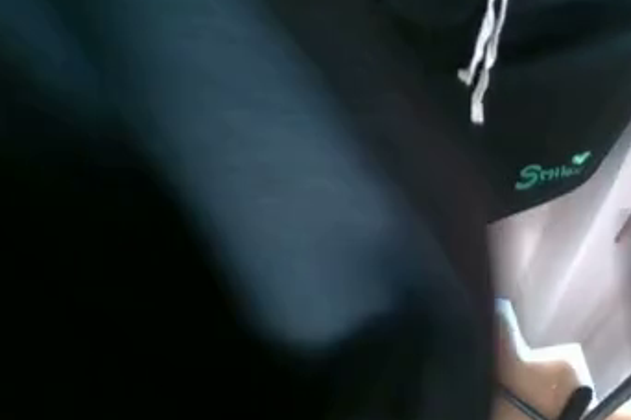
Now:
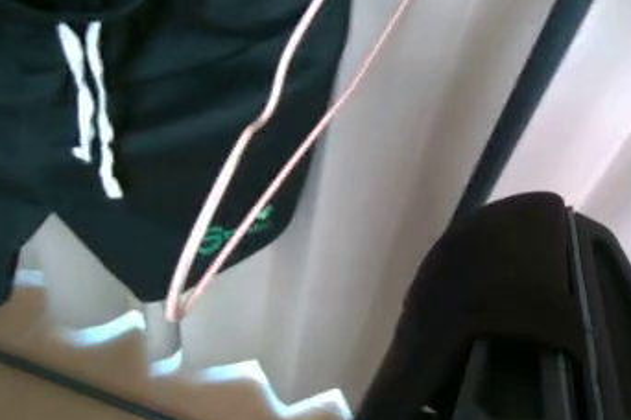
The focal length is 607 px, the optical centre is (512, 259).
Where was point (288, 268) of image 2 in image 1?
[574, 217]
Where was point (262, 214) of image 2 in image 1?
[579, 159]
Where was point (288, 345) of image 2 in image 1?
[552, 292]
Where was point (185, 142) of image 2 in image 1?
[544, 78]
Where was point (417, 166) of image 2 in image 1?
out of view
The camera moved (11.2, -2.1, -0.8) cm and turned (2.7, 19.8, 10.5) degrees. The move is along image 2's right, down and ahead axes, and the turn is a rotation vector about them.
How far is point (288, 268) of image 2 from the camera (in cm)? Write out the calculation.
Match in image 1: (574, 217)
Lens distortion: small
Without the rotation = (574, 217) rotated by (-2.7, -19.8, -10.5) degrees = (356, 254)
Parallax in x = 356 − 288 = 68 px
Pixels from centre = 356 − 512 = -156 px
Depth = (focal length × move right − pixels from centre × move ahead) / parallax = (607 × 11.2 − (-156) × (-0.8)) / 68 = (6798.4 − 124.8) / 68 = 6673.6 / 68 = 98.1 cm
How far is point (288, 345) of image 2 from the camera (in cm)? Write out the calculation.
Match in image 1: (552, 292)
Lens distortion: small
Without the rotation = (552, 292) rotated by (-2.7, -19.8, -10.5) degrees = (347, 334)
Parallax in x = 347 − 288 = 59 px
Pixels from centre = 347 − 512 = -165 px
Depth = (focal length × move right − pixels from centre × move ahead) / parallax = (607 × 11.2 − (-165) × (-0.8)) / 59 = (6798.4 − 132) / 59 = 6666.4 / 59 = 113.0 cm
